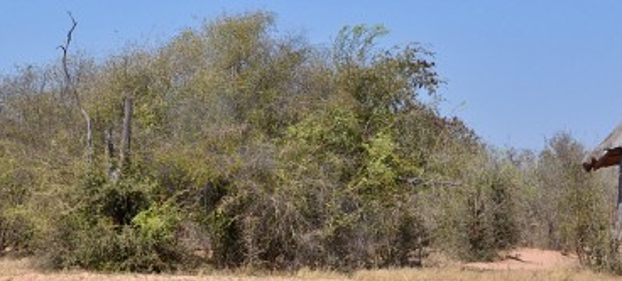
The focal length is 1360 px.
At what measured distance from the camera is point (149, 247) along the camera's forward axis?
24522mm

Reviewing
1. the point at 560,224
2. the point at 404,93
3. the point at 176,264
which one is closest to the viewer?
the point at 176,264

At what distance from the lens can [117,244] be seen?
24.5m

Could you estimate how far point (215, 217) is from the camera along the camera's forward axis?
1011 inches

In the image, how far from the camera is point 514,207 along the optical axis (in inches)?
1324

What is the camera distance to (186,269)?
82.2 feet

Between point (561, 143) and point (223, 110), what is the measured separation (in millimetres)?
23044

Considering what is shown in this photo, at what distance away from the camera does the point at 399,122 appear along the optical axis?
29.7 metres

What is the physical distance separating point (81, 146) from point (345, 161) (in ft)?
17.3

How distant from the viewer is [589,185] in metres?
34.3

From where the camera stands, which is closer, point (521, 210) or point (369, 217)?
point (369, 217)

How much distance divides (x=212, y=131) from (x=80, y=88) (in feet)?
26.1

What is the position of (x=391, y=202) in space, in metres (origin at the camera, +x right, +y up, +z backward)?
(1.60, -1.23, -27.33)

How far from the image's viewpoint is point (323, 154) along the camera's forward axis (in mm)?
26628

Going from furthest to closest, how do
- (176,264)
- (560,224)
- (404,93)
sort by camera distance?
(560,224)
(404,93)
(176,264)

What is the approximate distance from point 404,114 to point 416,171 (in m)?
2.00

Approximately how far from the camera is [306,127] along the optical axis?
2670cm

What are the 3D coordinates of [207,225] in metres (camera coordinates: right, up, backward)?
(-1.96, -1.61, -25.59)

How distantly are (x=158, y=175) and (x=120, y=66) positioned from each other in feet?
17.6

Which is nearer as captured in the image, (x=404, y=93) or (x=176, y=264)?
(x=176, y=264)

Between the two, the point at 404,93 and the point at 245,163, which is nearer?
the point at 245,163

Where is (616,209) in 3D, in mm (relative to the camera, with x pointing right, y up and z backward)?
(6749, -1510, -30587)

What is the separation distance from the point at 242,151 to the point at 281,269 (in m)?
2.38
